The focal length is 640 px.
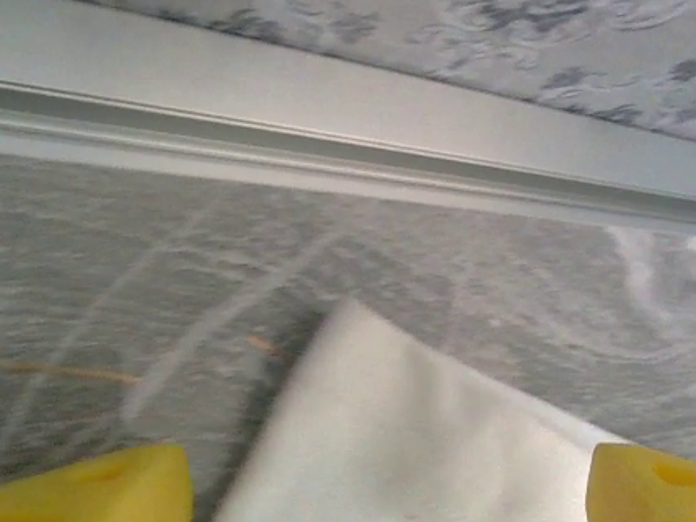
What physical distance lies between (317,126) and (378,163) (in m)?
0.02

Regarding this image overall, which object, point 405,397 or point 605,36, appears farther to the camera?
point 605,36

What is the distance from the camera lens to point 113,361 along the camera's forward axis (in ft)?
0.34

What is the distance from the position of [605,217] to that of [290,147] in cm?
9.2

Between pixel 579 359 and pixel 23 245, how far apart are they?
114 millimetres

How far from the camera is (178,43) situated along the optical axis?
13.7 centimetres

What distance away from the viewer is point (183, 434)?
10.5 centimetres

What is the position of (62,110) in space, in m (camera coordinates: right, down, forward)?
(-0.054, -0.029, 0.122)

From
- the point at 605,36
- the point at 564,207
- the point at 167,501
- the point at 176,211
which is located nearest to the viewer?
the point at 167,501

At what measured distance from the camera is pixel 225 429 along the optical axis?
0.353 feet

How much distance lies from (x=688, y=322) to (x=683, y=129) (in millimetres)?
73

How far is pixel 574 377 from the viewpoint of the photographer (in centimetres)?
14.2

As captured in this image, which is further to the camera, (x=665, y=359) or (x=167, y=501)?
(x=665, y=359)

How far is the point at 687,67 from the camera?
6.36 inches

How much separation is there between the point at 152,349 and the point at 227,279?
0.056 ft

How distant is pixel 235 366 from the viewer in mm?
110

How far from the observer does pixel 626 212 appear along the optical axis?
0.18 m

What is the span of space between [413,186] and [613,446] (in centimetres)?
8.0

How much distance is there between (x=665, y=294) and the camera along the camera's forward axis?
0.16 metres

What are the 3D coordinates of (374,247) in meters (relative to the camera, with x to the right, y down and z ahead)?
(0.005, -0.003, 0.127)

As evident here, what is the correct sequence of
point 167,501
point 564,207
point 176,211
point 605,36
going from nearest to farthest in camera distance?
point 167,501, point 176,211, point 605,36, point 564,207

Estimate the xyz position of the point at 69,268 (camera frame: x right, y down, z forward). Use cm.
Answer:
(-4.4, 0.1, 10.3)
